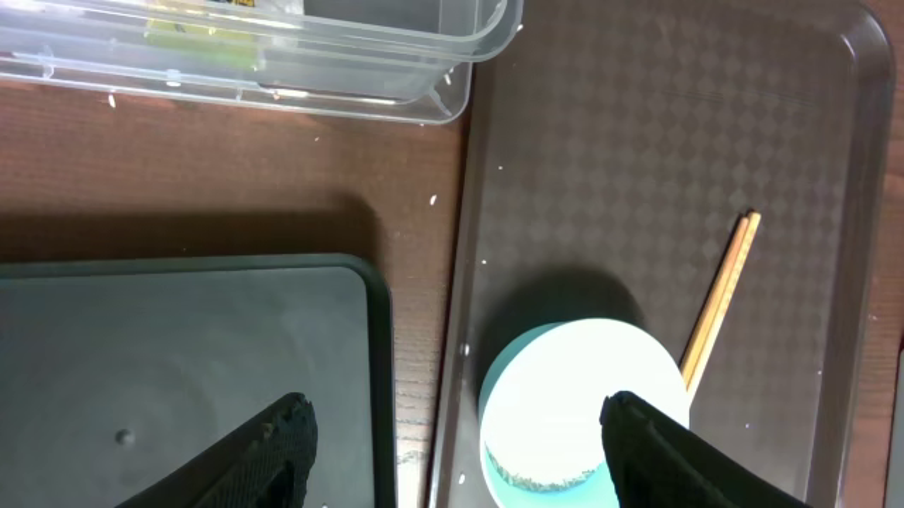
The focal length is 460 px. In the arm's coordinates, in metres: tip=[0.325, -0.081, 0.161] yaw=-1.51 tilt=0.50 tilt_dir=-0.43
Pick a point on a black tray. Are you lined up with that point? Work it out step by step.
Black tray: pixel (675, 112)
Where the gripper would land: (379, 308)
Offset right in the image ≈ 0.189 m
Offset up in the image ≈ 0.124 m
Image right, in the arm's axes = (cos(yaw), sin(yaw)) = (cos(-1.51), sin(-1.51)) = (0.061, -0.998)
Image up, in the arm's axes = (-sin(yaw), cos(yaw)) = (0.998, 0.061)
Move = offset right × image right + offset up × image up = 0.189 × (0.061, -0.998) + 0.124 × (0.998, 0.061) = (0.135, -0.181) m
Target = tip + move = (0.325, -0.081) + (0.135, -0.181) = (0.460, -0.262) m
Distance to move = √(0.135² + (-0.181)²) = 0.226 m
Lined up (within 0.02 m)? 0.226 ≥ 0.02, so no
